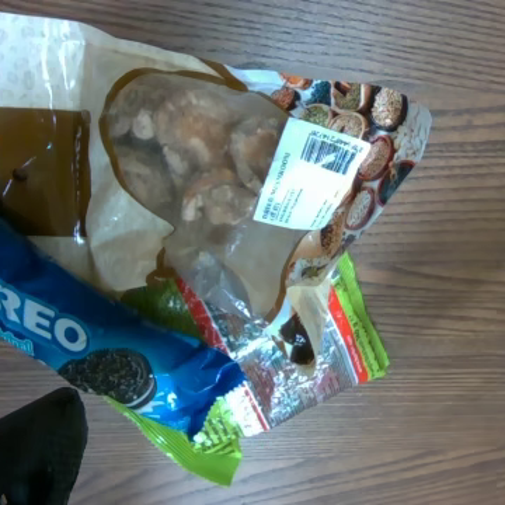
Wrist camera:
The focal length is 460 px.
L/R offset to the green packet at (263, 406) = 35mm to the left
the blue Oreo biscuit pack at (128, 359) left-right offset = 94mm to the left
